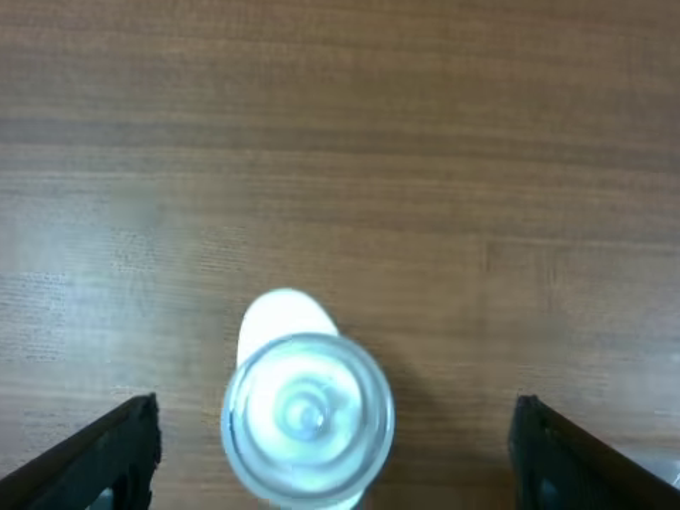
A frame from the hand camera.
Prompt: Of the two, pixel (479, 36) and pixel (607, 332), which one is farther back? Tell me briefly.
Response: The farther one is pixel (479, 36).

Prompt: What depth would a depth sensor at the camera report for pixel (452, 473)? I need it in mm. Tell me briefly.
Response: Somewhere near 210 millimetres.

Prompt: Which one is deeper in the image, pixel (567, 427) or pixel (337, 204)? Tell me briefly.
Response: Looks like pixel (337, 204).

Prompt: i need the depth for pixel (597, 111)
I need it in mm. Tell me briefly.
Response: It's about 269 millimetres away.

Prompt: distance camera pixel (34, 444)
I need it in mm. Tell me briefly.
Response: That's 199 millimetres.

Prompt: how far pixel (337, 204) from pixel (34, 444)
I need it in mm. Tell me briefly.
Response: Close to 177 millimetres.

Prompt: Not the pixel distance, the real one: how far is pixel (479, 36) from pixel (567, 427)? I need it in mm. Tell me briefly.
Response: That's roughly 261 millimetres.

